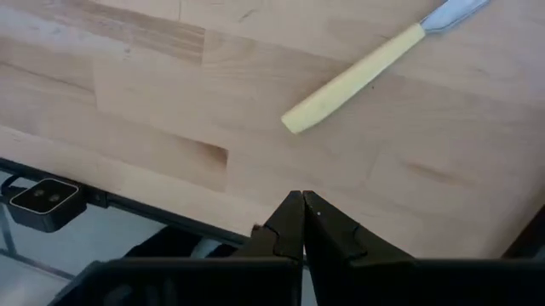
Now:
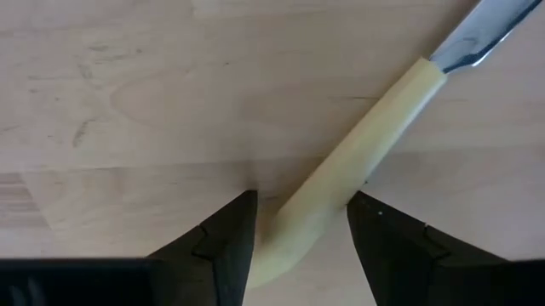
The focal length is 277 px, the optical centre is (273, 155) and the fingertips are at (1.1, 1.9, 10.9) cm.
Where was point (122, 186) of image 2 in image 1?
[251, 51]
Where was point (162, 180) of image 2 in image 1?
[271, 53]
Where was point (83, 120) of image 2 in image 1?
[251, 9]
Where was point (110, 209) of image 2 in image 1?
[237, 63]
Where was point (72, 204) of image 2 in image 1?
[220, 54]
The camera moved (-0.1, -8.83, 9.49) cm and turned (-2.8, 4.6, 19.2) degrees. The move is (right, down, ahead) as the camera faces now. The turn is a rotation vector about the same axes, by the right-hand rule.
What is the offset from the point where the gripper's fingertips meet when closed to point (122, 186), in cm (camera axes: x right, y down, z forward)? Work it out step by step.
Same point in image 1: (251, 51)
Lens distortion: small
Corrected for the turn = (251, 51) rotated by (2.8, -4.6, -19.2) degrees = (192, 51)
Shift in y = 51 − 186 = -135 px
Pixels from centre = 51 − 155 = -104 px
Depth = (focal length × move down − pixels from centre × move ahead) / shift = (277 × (-8.83) − (-104) × 9.49) / (-135) = (-2445.91 − (-986.96)) / (-135) = -1458.95 / (-135) = 10.8 cm
Right of the camera = (x − centre x) × depth / focal length = (122 − 273) × 10.8 / 277 = -5.9 cm
Down from the camera = (y − centre y) × depth / focal length = (186 − 155) × 10.8 / 277 = 1.2 cm
From the fingertips = (right, down, depth) − fingertips = (-5.9, 1.2, 10.8) − (1.1, 1.9, 10.9) = (-7.0, -0.7, -0.1) cm
Would closing now pinch that exact spot? no
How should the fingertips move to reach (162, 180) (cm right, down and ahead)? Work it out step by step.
Same point in image 1: (271, 53)
Lens distortion: small
Corrected for the turn = (271, 53) rotated by (2.8, -4.6, -19.2) degrees = (212, 47)
Shift in y = 47 − 180 = -133 px
Pixels from centre = 47 − 155 = -108 px
Depth = (focal length × move down − pixels from centre × move ahead) / shift = (277 × (-8.83) − (-108) × 9.49) / (-133) = (-2445.91 − (-1024.92)) / (-133) = -1420.99 / (-133) = 10.7 cm
Right of the camera = (x − centre x) × depth / focal length = (162 − 273) × 10.7 / 277 = -4.3 cm
Down from the camera = (y − centre y) × depth / focal length = (180 − 155) × 10.7 / 277 = 1.0 cm
From the fingertips = (right, down, depth) − fingertips = (-4.3, 1.0, 10.7) − (1.1, 1.9, 10.9) = (-5.4, -0.9, -0.2) cm
Would closing now pinch that exact spot? no
